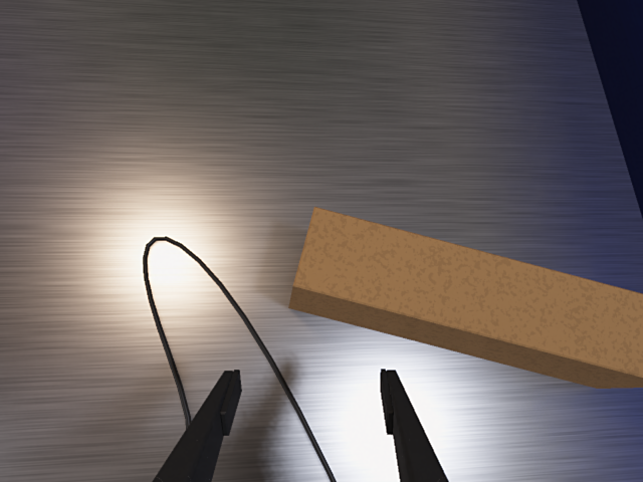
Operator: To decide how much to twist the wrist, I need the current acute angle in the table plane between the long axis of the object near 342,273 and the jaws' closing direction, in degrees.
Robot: 14
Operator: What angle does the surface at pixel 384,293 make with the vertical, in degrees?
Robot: 90
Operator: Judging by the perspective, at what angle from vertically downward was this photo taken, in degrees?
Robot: 20
